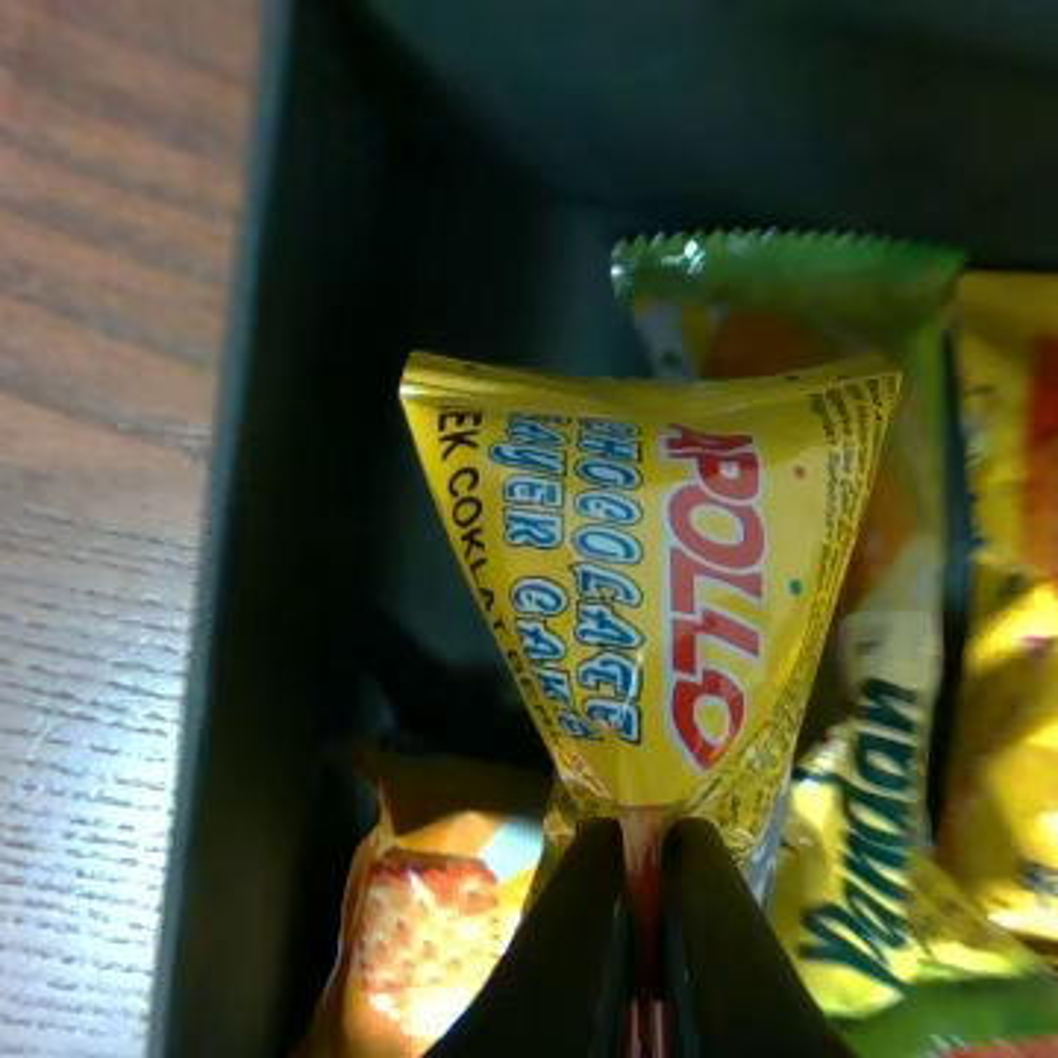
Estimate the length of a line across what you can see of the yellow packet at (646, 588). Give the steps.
Actual span ≈ 4.5 cm
Opposite edges: (643, 846), (649, 382)
Span in pixels = √((649 − 643)² + (846 − 382)²) = 464 px
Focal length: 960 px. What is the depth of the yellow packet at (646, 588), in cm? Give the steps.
Depth = focal length × actual span / span in pixels = 960 × 4.5 / 464 = 9.3 cm
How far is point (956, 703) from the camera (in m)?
0.16
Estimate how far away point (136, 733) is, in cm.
16.6
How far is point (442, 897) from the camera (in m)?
0.14
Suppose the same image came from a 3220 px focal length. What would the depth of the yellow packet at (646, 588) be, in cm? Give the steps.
Depth = focal length × actual span / span in pixels = 3220 × 4.5 / 464 = 31.2 cm
